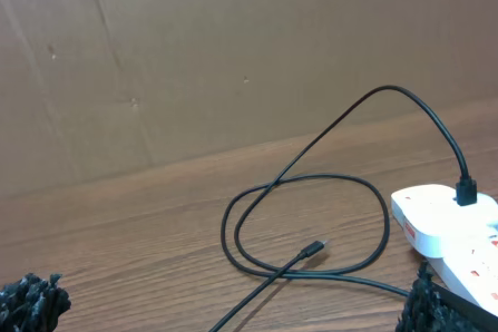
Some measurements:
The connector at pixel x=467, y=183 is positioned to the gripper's right.
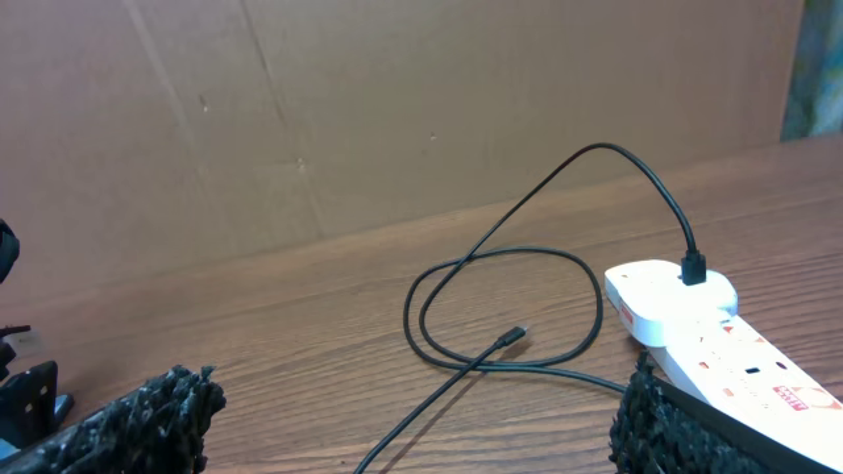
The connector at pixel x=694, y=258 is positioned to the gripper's right.
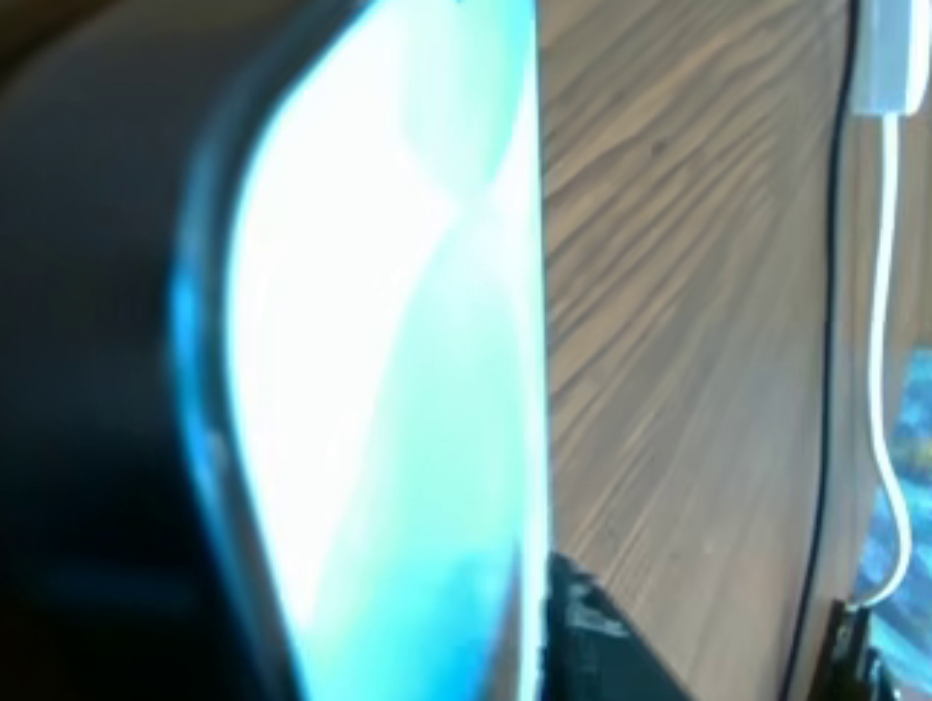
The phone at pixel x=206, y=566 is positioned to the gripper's left.
